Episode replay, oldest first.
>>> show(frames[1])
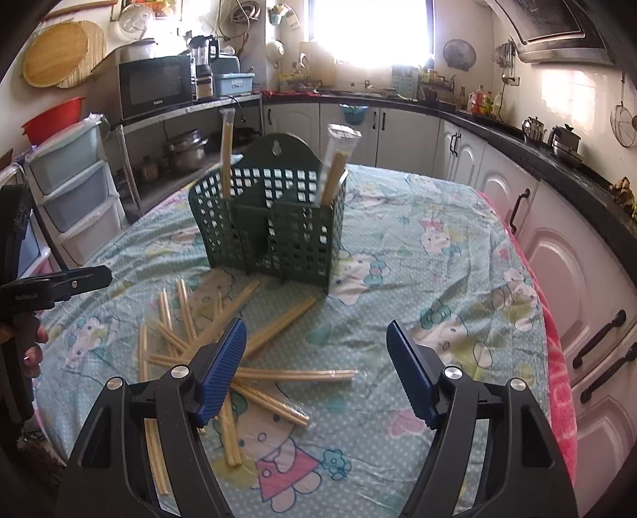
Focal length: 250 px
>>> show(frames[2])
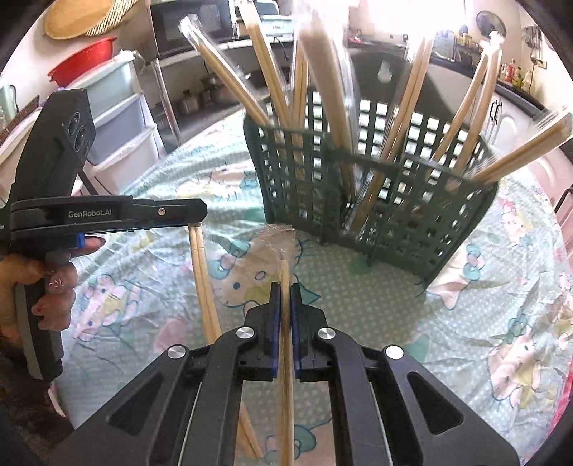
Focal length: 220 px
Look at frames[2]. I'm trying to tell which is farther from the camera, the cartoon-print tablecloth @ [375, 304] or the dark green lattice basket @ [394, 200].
The cartoon-print tablecloth.
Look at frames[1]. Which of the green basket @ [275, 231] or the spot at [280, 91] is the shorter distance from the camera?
The green basket @ [275, 231].
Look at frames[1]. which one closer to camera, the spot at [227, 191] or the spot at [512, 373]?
The spot at [512, 373].
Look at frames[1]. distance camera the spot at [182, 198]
Approx. 20.0 inches.
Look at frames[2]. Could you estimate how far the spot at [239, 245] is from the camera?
Approx. 8.3 inches.
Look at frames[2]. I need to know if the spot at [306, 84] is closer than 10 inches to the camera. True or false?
True.
